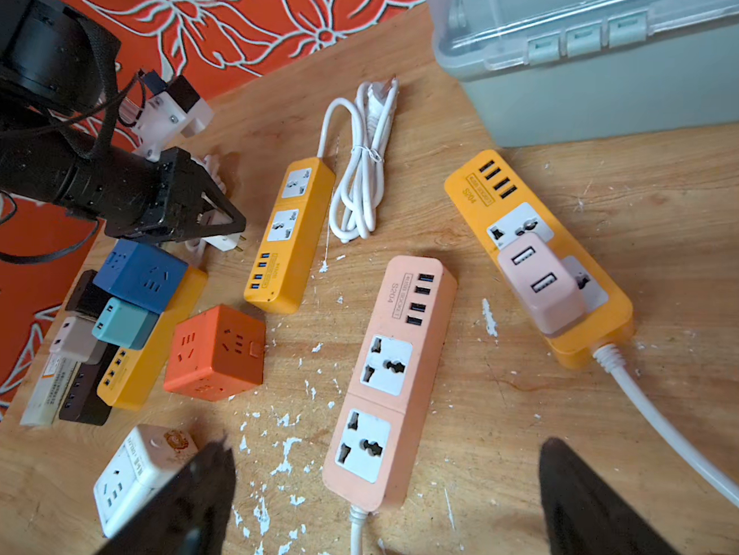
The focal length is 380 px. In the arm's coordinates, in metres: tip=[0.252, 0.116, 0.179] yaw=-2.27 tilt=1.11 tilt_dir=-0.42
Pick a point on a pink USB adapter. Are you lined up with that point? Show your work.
Pink USB adapter: at (542, 282)
Spot straight below the gripper: (523, 488)
Gap right in the image ≈ 0.040 m
Gap up in the image ≈ 0.082 m
Image right, in the arm's axes = (cos(yaw), sin(yaw)) = (cos(-2.27), sin(-2.27)) = (-0.644, -0.765)
Image up, in the arm's axes = (-sin(yaw), cos(yaw)) = (0.765, -0.644)
Move = gap right × image right + gap up × image up = 0.040 × (-0.644, -0.765) + 0.082 × (0.765, -0.644) = (0.037, -0.083) m
New position = tip + move = (0.252, 0.116) + (0.037, -0.083) = (0.289, 0.033) m
Length of the move = √(0.037² + (-0.083)²) = 0.091 m
Lined up (within 0.02 m)? 0.091 ≥ 0.02, so no
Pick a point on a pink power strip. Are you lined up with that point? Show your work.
Pink power strip: at (391, 365)
Spot straight below the gripper: (523, 488)
Gap right in the image ≈ -0.071 m
Gap up in the image ≈ 0.069 m
Image right, in the arm's axes = (cos(yaw), sin(yaw)) = (cos(-2.27), sin(-2.27)) = (-0.644, -0.765)
Image up, in the arm's axes = (-sin(yaw), cos(yaw)) = (0.765, -0.644)
Move = gap right × image right + gap up × image up = -0.071 × (-0.644, -0.765) + 0.069 × (0.765, -0.644) = (0.099, 0.010) m
New position = tip + move = (0.252, 0.116) + (0.099, 0.010) = (0.351, 0.126) m
Length of the move = √(0.099² + 0.010²) = 0.100 m
Lined up (within 0.02 m)? 0.100 ≥ 0.02, so no
